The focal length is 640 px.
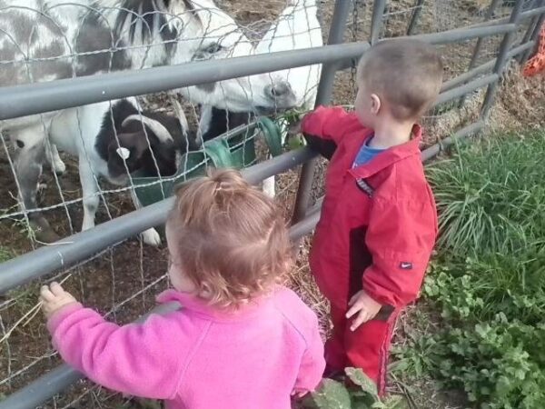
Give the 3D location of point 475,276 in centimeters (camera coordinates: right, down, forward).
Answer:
(110, 39, 346)

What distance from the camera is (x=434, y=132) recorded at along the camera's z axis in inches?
182

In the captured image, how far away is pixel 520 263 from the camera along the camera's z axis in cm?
342

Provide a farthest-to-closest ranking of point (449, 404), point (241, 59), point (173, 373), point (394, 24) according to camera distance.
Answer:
point (394, 24)
point (449, 404)
point (241, 59)
point (173, 373)

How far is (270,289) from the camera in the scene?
1423mm

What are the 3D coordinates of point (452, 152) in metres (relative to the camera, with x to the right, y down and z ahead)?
(1.21, -0.35, 4.31)

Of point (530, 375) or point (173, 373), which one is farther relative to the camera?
point (530, 375)

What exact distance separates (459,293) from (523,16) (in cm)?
229

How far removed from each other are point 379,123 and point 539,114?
4.26m

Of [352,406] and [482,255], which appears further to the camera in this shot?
[482,255]

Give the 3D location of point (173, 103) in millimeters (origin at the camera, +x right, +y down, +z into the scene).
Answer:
(-563, -578, 3656)

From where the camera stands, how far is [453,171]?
3.96 metres

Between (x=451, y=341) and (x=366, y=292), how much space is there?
1.17 m

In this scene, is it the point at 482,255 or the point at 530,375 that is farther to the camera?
the point at 482,255

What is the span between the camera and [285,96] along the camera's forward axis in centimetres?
343

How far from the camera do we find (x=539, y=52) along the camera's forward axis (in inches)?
240

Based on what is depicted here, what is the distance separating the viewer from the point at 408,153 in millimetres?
2055

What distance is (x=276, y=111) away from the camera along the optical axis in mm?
3104

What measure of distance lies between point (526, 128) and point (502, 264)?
7.56 feet

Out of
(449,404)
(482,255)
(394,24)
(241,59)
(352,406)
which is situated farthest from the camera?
(394,24)

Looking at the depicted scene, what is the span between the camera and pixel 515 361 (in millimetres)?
2805

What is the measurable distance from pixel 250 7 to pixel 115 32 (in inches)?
139

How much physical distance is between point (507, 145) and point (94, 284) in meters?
2.75
